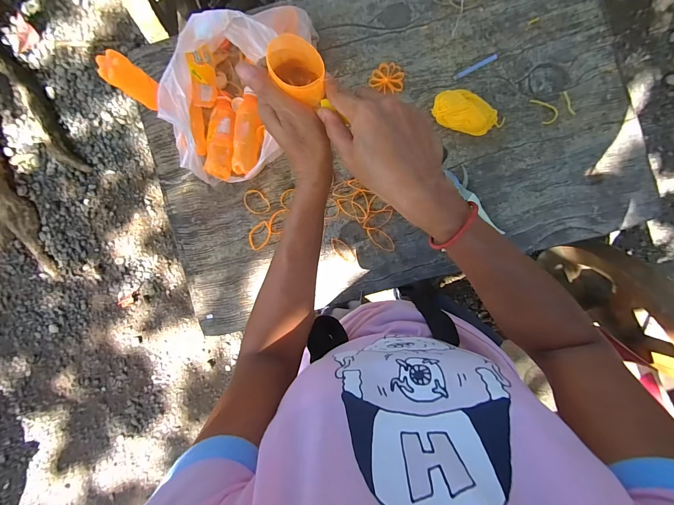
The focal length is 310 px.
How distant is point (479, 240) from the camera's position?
0.272 m

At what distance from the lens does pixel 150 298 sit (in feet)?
4.628

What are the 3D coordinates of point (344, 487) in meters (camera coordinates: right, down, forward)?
(0.005, 0.141, 0.187)

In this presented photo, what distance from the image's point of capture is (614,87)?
58.0 centimetres

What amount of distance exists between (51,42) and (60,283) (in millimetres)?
1079

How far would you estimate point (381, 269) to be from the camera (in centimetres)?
62.3

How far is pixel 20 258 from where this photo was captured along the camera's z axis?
140.3cm

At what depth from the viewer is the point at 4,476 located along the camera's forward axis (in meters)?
1.422

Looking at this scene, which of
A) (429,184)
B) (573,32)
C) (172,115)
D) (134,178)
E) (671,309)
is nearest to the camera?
(429,184)

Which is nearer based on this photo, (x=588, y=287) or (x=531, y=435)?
(x=531, y=435)

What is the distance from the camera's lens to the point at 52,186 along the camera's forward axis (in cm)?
139.7

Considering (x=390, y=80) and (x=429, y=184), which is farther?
(x=390, y=80)

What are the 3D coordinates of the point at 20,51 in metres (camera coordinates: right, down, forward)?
(-1.417, -0.899, 1.398)

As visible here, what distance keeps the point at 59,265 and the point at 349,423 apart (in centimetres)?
172.6

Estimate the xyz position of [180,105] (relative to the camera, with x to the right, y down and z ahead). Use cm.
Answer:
(-26.0, -24.4, 52.0)

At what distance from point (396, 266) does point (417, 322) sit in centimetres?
24.8

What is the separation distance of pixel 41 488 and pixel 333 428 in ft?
6.755

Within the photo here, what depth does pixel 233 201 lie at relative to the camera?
637 millimetres

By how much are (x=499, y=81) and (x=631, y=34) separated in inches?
47.33

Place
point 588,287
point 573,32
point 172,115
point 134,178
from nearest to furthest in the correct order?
point 172,115, point 573,32, point 588,287, point 134,178

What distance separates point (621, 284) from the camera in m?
0.826

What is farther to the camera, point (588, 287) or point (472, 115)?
point (588, 287)

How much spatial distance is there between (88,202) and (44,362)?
74.9cm
